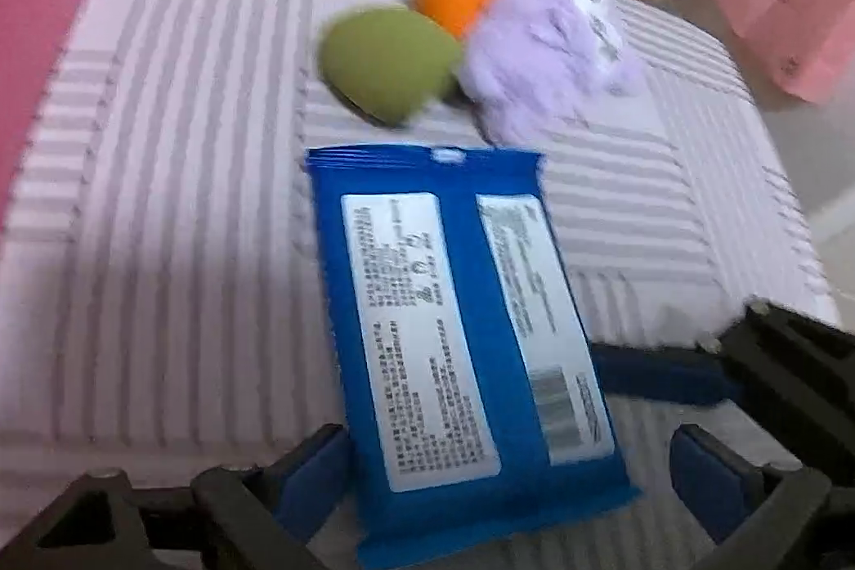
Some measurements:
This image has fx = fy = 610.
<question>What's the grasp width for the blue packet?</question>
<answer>about 0.07 metres</answer>
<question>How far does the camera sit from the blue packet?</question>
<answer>about 0.17 metres</answer>
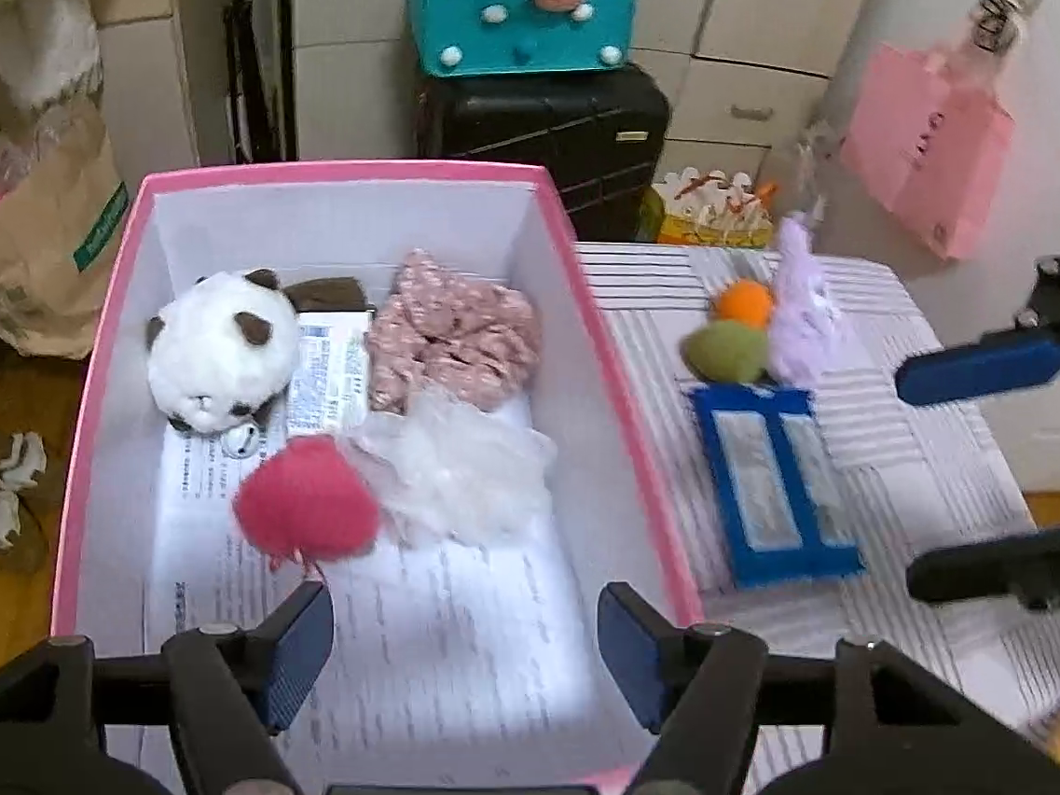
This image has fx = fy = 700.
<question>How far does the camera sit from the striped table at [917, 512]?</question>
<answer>about 0.36 metres</answer>
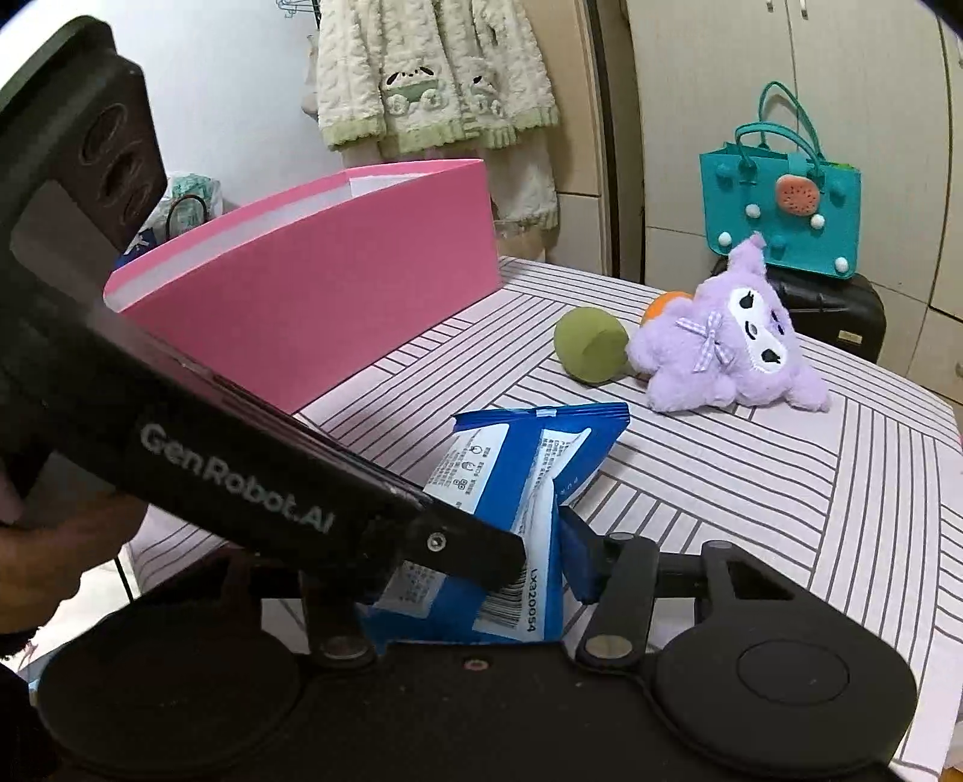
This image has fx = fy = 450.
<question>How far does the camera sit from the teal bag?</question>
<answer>about 0.53 metres</answer>
